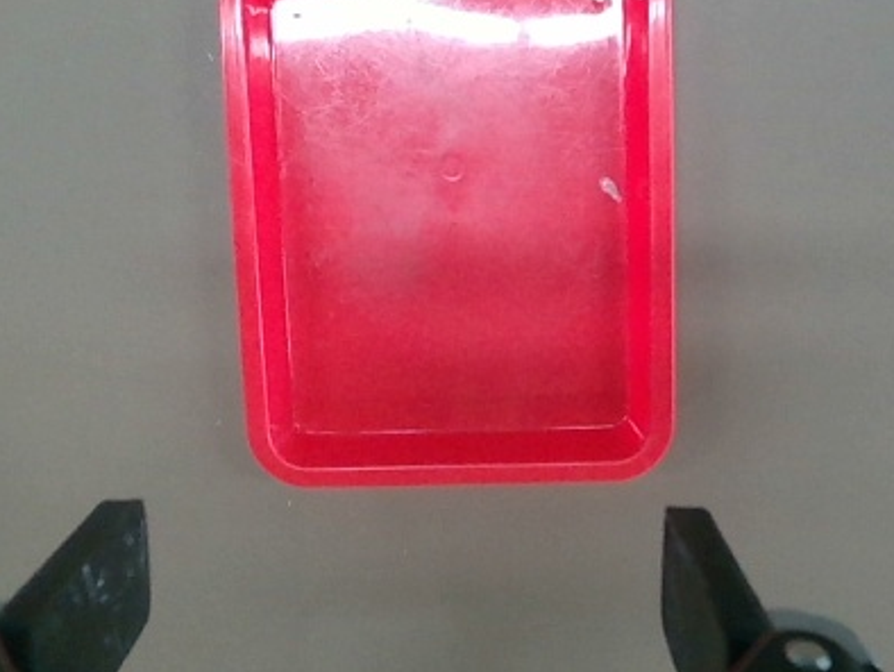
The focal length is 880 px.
> What left/right and up/down correction puts the red tray at pixel (450, 103) dead ahead of the jaws?
[A] 0.0 centimetres to the right and 8.0 centimetres up
[B] 0.0 centimetres to the right and 8.0 centimetres down
A
> How far ahead, along the approach direction, is the red tray at pixel (450, 103) from the gripper fingers?
[A] 76.8 centimetres
[B] 39.5 centimetres
B
